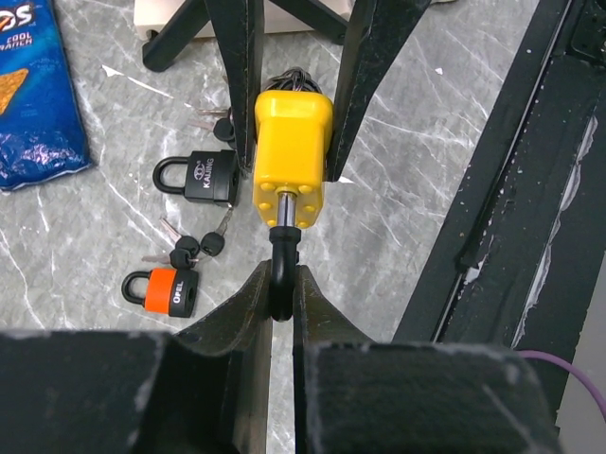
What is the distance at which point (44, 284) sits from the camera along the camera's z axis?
0.372m

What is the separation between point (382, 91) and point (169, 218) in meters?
0.276

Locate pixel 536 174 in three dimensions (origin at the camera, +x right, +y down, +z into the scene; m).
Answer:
(0.253, -0.059, 0.395)

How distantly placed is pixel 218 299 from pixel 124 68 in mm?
296

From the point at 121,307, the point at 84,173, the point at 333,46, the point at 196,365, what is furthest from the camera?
the point at 333,46

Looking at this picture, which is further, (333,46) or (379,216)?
(333,46)

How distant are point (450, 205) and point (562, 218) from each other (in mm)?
116

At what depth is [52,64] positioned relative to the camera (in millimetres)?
406

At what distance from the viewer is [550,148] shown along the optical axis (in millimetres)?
402

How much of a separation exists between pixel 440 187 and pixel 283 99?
30.8cm

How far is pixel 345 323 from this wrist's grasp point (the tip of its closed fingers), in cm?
6.4

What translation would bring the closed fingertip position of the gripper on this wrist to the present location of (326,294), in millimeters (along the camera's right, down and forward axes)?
(30, 47, 219)

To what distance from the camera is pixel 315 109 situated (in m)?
0.129

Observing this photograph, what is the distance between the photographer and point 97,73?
0.432 metres

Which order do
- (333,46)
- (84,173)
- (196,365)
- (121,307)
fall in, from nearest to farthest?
1. (196,365)
2. (121,307)
3. (84,173)
4. (333,46)

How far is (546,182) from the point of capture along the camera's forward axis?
39.3cm

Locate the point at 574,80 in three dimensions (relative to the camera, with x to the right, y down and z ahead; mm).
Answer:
(314, -171, 422)

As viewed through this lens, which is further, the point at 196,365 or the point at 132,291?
the point at 132,291

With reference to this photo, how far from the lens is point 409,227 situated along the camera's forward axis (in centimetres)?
38.4

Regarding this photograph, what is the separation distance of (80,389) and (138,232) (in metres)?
0.383

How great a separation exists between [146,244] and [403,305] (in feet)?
0.881

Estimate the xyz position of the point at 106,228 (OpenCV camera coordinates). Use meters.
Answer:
(-0.204, -0.001, 0.385)

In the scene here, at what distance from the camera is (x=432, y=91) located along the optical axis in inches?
16.65

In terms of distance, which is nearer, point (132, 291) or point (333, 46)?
point (132, 291)

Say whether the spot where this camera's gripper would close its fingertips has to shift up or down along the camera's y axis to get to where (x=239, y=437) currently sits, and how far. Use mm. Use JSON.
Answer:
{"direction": "down", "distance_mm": 19}

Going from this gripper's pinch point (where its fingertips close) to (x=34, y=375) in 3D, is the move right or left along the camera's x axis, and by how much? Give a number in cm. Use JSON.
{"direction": "left", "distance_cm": 1.8}

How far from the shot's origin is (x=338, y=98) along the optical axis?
0.492ft
